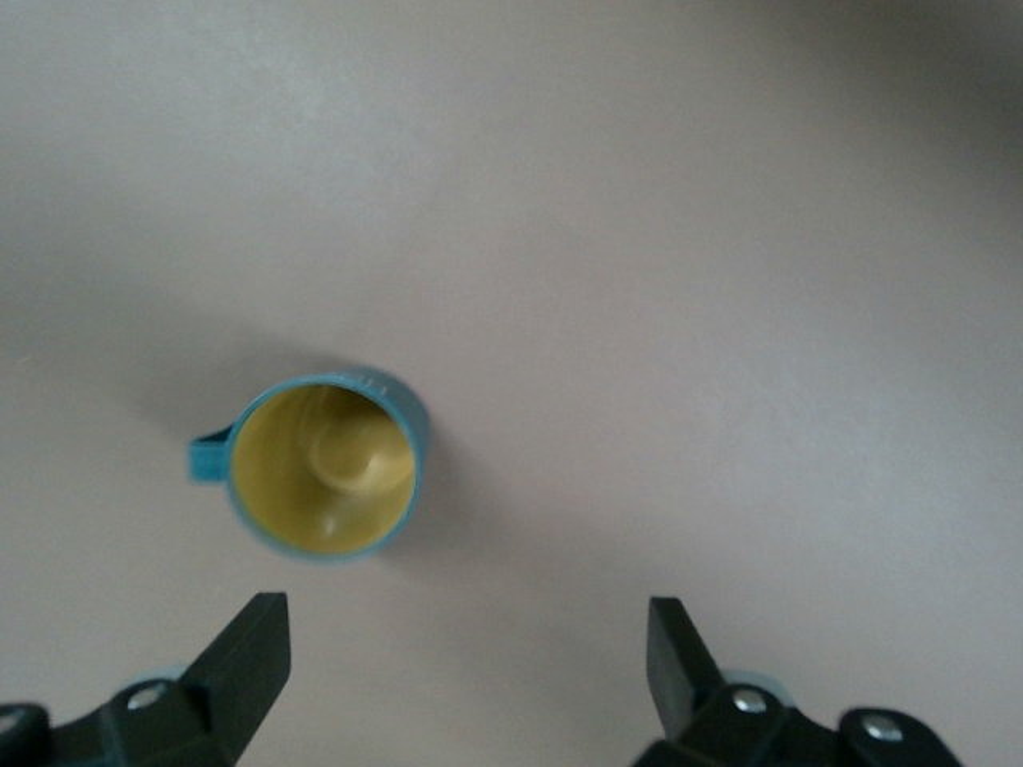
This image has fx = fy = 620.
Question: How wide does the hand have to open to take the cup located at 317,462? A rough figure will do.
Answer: ~106 mm

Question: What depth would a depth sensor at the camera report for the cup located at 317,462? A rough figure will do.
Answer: ~352 mm

